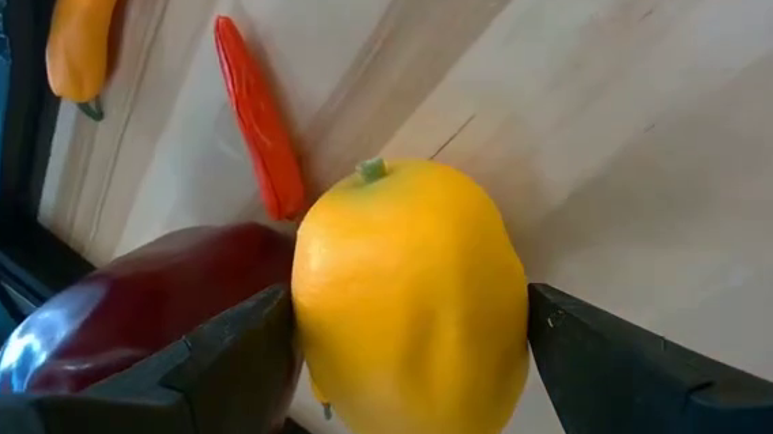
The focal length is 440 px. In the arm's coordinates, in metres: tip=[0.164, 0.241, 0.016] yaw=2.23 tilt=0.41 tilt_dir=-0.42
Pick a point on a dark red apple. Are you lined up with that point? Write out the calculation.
Dark red apple: pixel (140, 308)
Going straight down, the gripper lands at: (415, 306)
Gap right in the image ≈ -0.060 m
Gap up in the image ≈ 0.003 m
Image right, in the arm's axes = (cos(yaw), sin(yaw)) = (cos(2.23), sin(2.23)) = (-0.612, 0.790)
Image up, in the arm's axes = (-sin(yaw), cos(yaw)) = (-0.790, -0.612)
Move = gap right · image right + gap up · image up = -0.060 · (-0.612, 0.790) + 0.003 · (-0.790, -0.612) = (0.034, -0.049) m
New position = tip + move = (0.164, 0.241) + (0.034, -0.049) = (0.198, 0.192) m
Length of the move = √(0.034² + (-0.049)²) = 0.060 m
Lined up (within 0.02 m)? 0.060 ≥ 0.02, so no
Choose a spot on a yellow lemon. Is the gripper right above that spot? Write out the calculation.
Yellow lemon: pixel (410, 308)
Going straight down, the gripper lands at: (415, 306)
Gap right in the image ≈ 0.005 m
Gap up in the image ≈ 0.019 m
Image right, in the arm's axes = (cos(yaw), sin(yaw)) = (cos(2.23), sin(2.23)) = (-0.612, 0.790)
Image up, in the arm's axes = (-sin(yaw), cos(yaw)) = (-0.790, -0.612)
Move = gap right · image right + gap up · image up = 0.005 · (-0.612, 0.790) + 0.019 · (-0.790, -0.612) = (-0.018, -0.008) m
New position = tip + move = (0.164, 0.241) + (-0.018, -0.008) = (0.146, 0.233) m
Length of the move = √((-0.018)² + (-0.008)²) = 0.01970 m
Lined up (within 0.02 m)? 0.01970 < 0.02, so yes
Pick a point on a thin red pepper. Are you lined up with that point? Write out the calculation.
Thin red pepper: pixel (260, 117)
Going straight down, the gripper lands at: (415, 306)
Gap right in the image ≈ -0.049 m
Gap up in the image ≈ 0.038 m
Image right, in the arm's axes = (cos(yaw), sin(yaw)) = (cos(2.23), sin(2.23)) = (-0.612, 0.790)
Image up, in the arm's axes = (-sin(yaw), cos(yaw)) = (-0.790, -0.612)
Move = gap right · image right + gap up · image up = -0.049 · (-0.612, 0.790) + 0.038 · (-0.790, -0.612) = (0.000, -0.062) m
New position = tip + move = (0.164, 0.241) + (0.000, -0.062) = (0.164, 0.179) m
Length of the move = √(0.000² + (-0.062)²) = 0.062 m
Lined up (within 0.02 m)? 0.062 ≥ 0.02, so no
